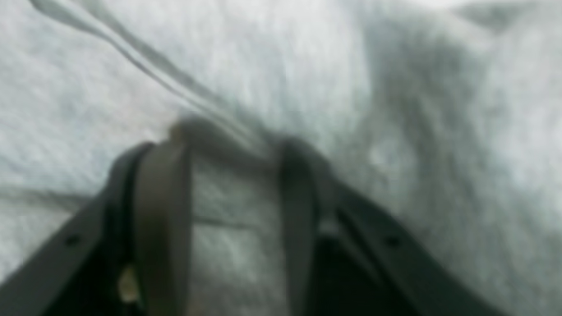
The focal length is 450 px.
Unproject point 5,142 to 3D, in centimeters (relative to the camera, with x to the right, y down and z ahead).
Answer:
(-7.6, -0.4, 11.8)

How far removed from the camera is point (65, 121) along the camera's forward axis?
0.119m

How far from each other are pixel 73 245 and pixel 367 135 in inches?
2.75

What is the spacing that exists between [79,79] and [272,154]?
57 mm

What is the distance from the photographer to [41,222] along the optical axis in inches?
4.71

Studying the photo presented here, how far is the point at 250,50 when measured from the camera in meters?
0.113

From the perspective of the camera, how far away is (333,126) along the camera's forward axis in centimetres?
11.1

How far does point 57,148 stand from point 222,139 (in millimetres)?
46

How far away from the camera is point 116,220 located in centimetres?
8.4

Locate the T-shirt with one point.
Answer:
(446, 106)

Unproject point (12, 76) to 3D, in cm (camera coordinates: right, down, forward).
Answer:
(-7.5, -2.3, 12.0)

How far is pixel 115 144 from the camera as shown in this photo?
11.9 centimetres

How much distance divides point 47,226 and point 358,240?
8.7 cm

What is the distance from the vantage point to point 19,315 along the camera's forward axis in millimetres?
59

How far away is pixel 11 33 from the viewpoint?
0.398 feet
